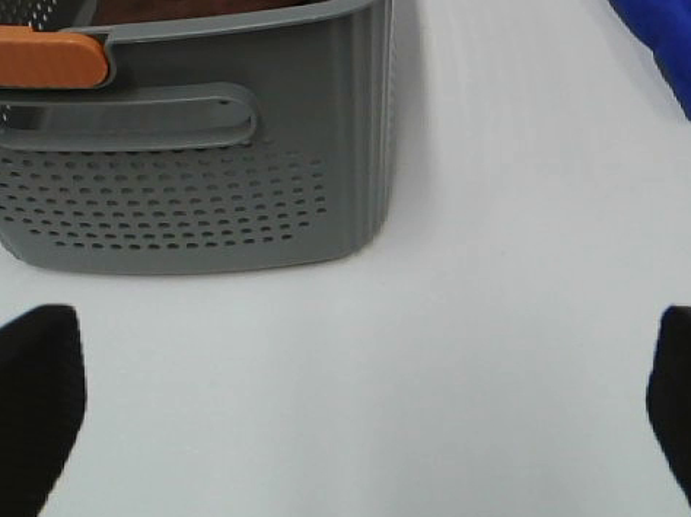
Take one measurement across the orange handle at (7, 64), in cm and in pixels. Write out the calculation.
Physical span ~ 2.3 cm
Edges: (6, 86), (9, 25)
Span in the image = sqrt((9 - 6)**2 + (86 - 25)**2) = 61 px
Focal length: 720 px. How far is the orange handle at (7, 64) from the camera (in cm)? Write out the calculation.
Depth = focal length * physical span / span in the image = 720 * 2.3 / 61 = 27.1 cm
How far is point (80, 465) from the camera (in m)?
0.350
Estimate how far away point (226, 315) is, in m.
0.399
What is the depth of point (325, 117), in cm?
31.5
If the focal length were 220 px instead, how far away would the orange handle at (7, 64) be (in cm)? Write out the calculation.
Depth = focal length * physical span / span in the image = 220 * 2.3 / 61 = 8.3 cm
